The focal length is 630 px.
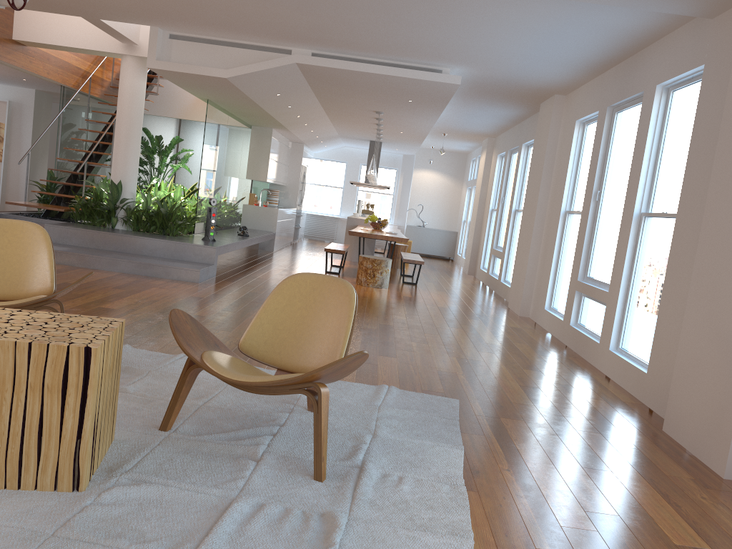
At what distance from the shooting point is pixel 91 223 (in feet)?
28.6

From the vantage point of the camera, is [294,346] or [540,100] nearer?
[294,346]

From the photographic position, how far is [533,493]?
8.83ft

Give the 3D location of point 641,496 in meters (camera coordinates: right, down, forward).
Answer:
(1.22, 0.98, 2.81)

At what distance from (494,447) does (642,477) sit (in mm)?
703

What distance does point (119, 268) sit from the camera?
7068 mm

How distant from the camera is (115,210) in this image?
26.9 ft

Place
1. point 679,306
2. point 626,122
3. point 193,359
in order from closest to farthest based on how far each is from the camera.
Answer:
1. point 193,359
2. point 679,306
3. point 626,122

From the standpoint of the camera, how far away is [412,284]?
964 centimetres

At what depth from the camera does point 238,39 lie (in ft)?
22.8

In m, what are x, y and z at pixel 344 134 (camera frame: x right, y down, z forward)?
(-0.46, -2.99, 13.49)

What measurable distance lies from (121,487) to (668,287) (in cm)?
364

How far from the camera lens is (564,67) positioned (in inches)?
247

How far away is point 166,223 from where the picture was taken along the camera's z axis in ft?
26.8

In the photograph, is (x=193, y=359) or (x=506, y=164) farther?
(x=506, y=164)

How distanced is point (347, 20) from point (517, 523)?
462cm

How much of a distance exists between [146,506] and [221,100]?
7461 mm

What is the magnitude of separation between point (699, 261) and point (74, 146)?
31.2 ft

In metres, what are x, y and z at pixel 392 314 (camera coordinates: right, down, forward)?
(0.28, 0.42, 6.74)

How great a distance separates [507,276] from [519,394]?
18.8 ft

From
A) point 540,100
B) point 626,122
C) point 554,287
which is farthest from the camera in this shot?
point 540,100

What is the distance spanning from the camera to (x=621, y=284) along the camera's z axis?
5122mm
